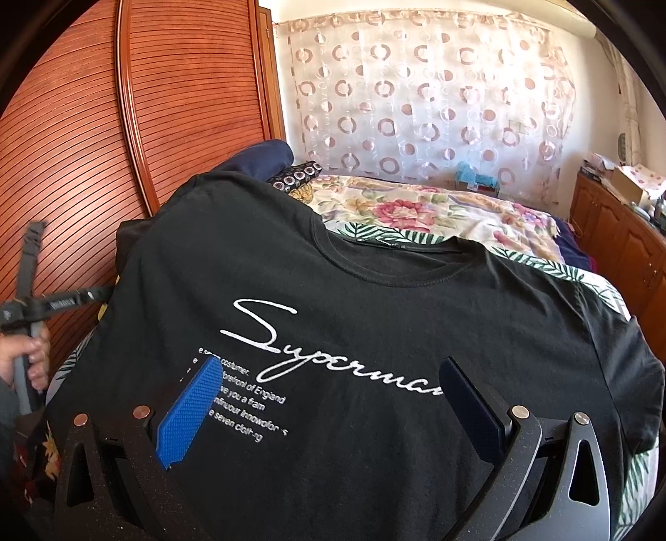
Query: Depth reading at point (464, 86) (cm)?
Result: About 119.8 centimeters.
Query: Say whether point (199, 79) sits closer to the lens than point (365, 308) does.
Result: No.
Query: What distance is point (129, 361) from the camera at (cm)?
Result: About 21.3 centimeters.
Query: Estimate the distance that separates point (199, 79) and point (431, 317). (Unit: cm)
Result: About 118.1 centimeters.
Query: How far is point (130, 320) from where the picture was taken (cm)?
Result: About 25.4 centimeters.
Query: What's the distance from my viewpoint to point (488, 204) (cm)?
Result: About 102.8 centimeters.
